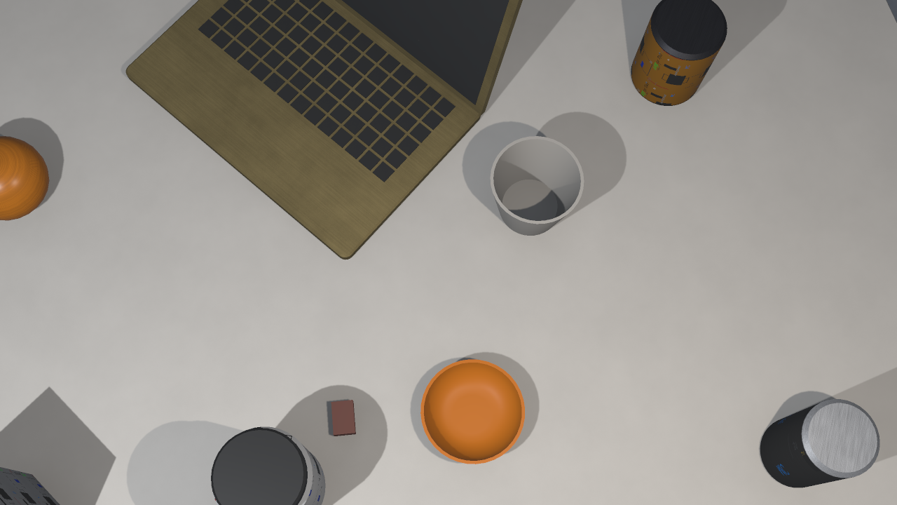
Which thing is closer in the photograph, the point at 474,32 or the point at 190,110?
the point at 474,32

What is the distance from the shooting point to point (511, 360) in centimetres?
99.7

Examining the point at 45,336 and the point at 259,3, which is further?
the point at 259,3

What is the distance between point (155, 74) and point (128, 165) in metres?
0.10

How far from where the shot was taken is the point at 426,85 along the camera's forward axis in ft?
3.50

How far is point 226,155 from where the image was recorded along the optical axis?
1.04 meters

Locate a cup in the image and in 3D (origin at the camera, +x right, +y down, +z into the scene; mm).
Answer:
(535, 184), at (89, -70, 1047)

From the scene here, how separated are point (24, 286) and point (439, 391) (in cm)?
42.3

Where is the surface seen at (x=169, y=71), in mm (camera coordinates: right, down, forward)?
(-291, -189, 1067)

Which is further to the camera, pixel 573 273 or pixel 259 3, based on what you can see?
pixel 259 3

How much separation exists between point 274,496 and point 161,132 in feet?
1.41

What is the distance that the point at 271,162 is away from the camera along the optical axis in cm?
104.0

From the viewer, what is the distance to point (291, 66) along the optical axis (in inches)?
42.14

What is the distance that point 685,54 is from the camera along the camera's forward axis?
0.98 metres

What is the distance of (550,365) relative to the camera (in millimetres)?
996

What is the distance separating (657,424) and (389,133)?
15.51 inches

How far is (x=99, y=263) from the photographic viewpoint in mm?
1017

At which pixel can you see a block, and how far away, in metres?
[343,418], 0.966 metres

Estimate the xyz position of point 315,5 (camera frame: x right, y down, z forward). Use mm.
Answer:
(-143, -263, 1093)
